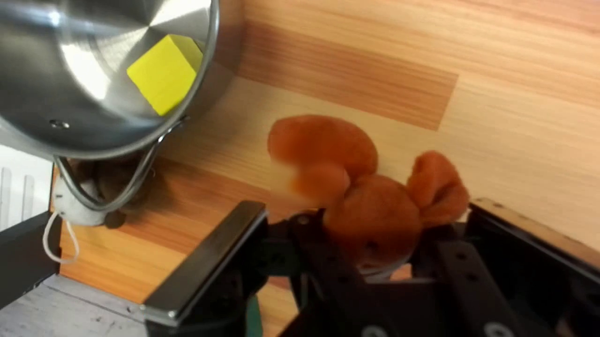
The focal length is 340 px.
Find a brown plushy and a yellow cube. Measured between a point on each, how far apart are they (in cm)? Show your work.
Brown plushy: pixel (375, 210), depth ≈ 11.9 cm
Yellow cube: pixel (164, 75), depth ≈ 18.3 cm
Gap in the image plane ≈ 11.7 cm
Depth gap = 18.3 − 11.9 = 6.4 cm
Total distance = √(gap in the image plane² + depth gap²) = √(11.7² + 6.4²) = 13.3 cm
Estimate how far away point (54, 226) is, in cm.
24.7
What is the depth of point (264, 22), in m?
0.198
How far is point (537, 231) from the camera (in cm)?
10.7
